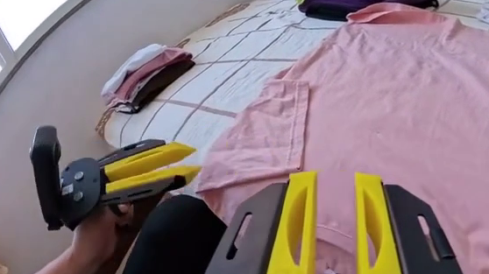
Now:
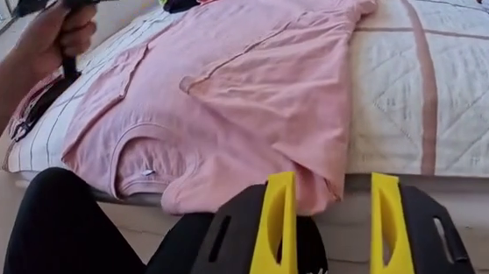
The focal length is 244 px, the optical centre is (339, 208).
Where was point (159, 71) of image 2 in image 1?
[348, 156]
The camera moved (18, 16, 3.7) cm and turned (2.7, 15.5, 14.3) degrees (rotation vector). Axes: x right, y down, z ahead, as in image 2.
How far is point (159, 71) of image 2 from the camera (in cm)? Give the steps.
In image 1: (348, 156)
Lens distortion: too large to triangulate
Depth by eye ≈ 27.3 cm
